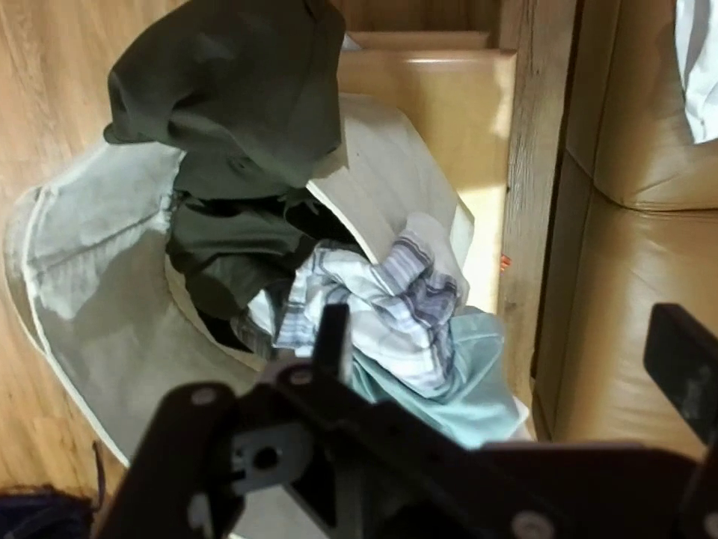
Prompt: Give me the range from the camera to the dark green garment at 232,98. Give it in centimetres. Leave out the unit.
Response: 38.7

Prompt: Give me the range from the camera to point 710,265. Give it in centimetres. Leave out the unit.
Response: 77.3

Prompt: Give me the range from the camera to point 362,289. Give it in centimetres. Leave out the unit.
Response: 45.5

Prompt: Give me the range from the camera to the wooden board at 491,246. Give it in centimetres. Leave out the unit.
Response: 80.4

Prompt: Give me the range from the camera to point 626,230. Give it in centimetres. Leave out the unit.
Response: 79.0

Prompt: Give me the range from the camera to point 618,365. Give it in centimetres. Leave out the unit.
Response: 88.1

